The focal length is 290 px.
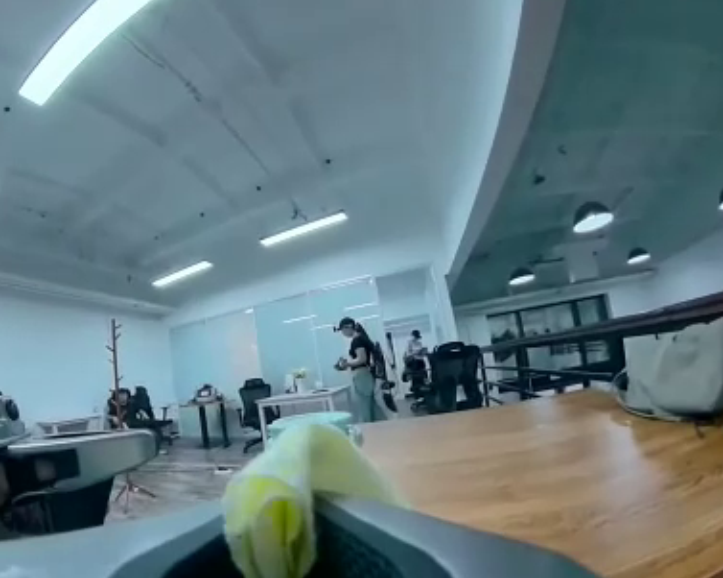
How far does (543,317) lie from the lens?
6085mm

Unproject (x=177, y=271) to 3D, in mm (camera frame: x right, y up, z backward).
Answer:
(-2747, 357, -3855)

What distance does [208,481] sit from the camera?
218.5 centimetres

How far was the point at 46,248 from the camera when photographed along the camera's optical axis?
2.797 metres

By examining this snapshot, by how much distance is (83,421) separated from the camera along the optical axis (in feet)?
8.922

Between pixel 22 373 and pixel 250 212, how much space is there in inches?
164.56

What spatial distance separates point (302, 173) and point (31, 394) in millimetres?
5006

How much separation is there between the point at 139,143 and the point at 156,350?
381.7cm

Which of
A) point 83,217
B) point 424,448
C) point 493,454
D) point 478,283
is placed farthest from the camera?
point 478,283

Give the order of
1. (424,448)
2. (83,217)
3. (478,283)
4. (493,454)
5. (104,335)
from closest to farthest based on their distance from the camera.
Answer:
1. (493,454)
2. (424,448)
3. (83,217)
4. (104,335)
5. (478,283)

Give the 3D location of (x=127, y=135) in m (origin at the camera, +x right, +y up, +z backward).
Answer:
(-2.327, 1.782, -2.355)

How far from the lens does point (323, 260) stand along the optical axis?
15.777 feet

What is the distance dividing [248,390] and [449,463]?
3855mm

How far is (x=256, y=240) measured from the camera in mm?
4985

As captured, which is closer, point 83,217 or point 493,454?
point 493,454

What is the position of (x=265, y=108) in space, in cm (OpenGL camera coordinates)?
(-89.9, 193.0, -278.5)

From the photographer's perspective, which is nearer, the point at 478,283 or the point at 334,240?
the point at 334,240

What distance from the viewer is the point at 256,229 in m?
4.664

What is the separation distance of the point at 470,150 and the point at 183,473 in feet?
13.647

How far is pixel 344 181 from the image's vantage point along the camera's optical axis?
4.277 metres

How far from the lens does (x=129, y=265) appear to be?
13.798ft

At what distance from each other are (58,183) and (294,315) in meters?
3.889

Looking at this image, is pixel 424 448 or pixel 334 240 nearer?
pixel 424 448
